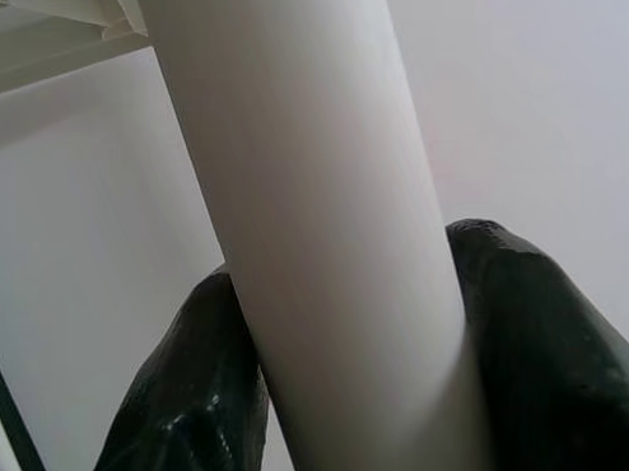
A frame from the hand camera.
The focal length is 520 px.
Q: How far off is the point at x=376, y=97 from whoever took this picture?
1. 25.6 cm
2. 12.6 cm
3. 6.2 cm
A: 3
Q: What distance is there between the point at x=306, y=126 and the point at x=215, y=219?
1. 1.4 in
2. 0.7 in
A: 2
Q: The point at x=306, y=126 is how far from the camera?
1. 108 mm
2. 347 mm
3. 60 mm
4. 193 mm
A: 3
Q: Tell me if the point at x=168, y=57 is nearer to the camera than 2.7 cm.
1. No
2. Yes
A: 1
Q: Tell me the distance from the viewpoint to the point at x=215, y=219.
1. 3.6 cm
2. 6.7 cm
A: 2
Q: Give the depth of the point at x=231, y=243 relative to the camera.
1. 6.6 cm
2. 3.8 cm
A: 1
